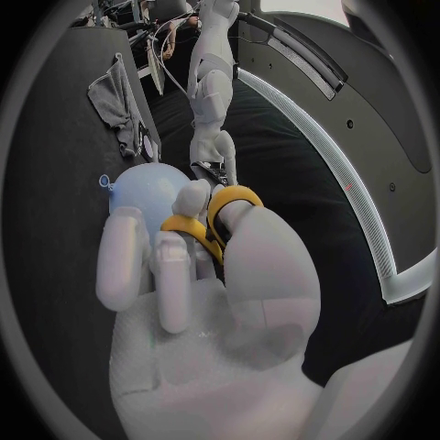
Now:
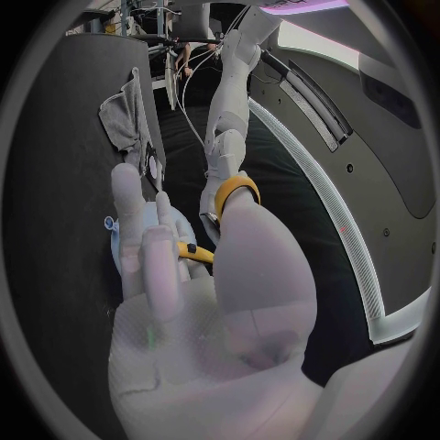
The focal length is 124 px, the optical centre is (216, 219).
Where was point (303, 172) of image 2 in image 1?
[303, 134]
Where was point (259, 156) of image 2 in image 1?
[256, 123]
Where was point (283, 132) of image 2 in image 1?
[278, 97]
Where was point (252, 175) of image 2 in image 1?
[251, 143]
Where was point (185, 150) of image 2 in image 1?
[180, 131]
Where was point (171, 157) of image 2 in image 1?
[166, 140]
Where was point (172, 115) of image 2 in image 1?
[162, 101]
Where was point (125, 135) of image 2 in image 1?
[115, 114]
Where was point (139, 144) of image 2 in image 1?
[131, 123]
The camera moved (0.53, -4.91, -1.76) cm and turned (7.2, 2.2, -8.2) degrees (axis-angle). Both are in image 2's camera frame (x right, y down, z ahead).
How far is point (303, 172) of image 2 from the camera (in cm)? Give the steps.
Same point in image 1: (303, 134)
Lens distortion: too large to triangulate
Depth ≈ 141.7 cm
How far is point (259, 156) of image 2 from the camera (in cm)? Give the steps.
Same point in image 1: (256, 123)
Lens distortion: too large to triangulate
Depth ≈ 142.7 cm
